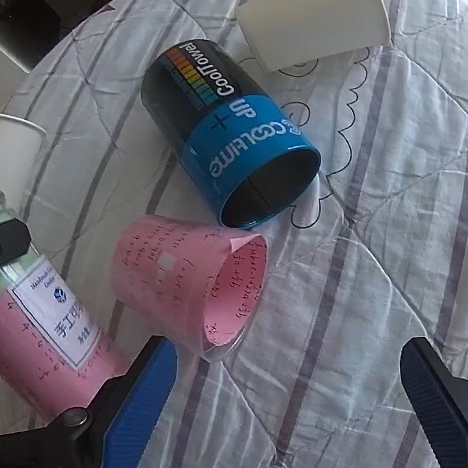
Prompt: Would you mind estimating how wide the black-and-blue cup near (248, 158) is in metres?
Response: 0.057

Prompt: Straight-line distance, the pink cup near (191, 280) to the black-and-blue cup near (248, 158) in metres?
Response: 0.061

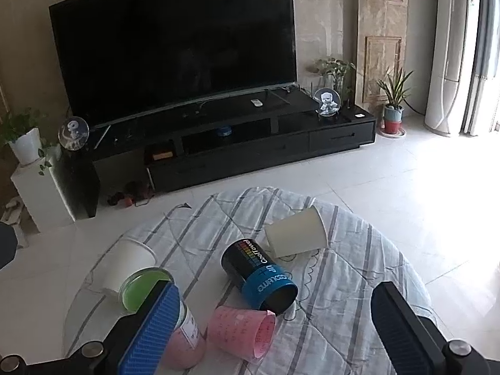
Prompt: Would you mind estimating how wide the white paper cup near (303, 232) is in metres?
Response: 0.059

Prompt: Straight-line distance, the white paper cup near (303, 232) to the black TV stand near (187, 147) in metres?
Response: 1.513

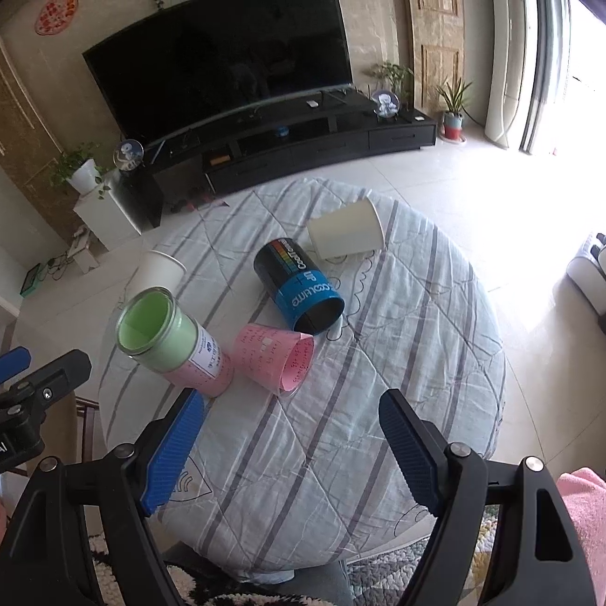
Prompt: Would you mind estimating how wide the pink cup near (272, 356) is in metres?
Response: 0.059

Prompt: Straight-line distance, the black TV stand near (242, 152) to the white paper cup near (350, 230) in metres?
Response: 1.490

